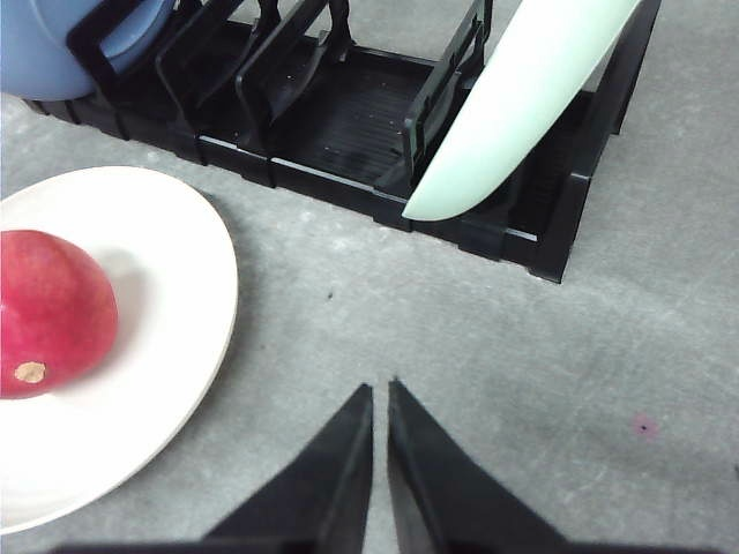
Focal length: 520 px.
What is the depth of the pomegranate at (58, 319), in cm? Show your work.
True size: about 6.9 cm
Edges: (58, 238), (58, 386)
Size in pixels = 386 - 238 = 148 px
Depth = focal length * true size / size in pixels = 520 * 6.9 / 148 = 24.2 cm
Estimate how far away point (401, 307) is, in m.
0.268
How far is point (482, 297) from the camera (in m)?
0.264
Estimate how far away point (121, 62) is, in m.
0.349
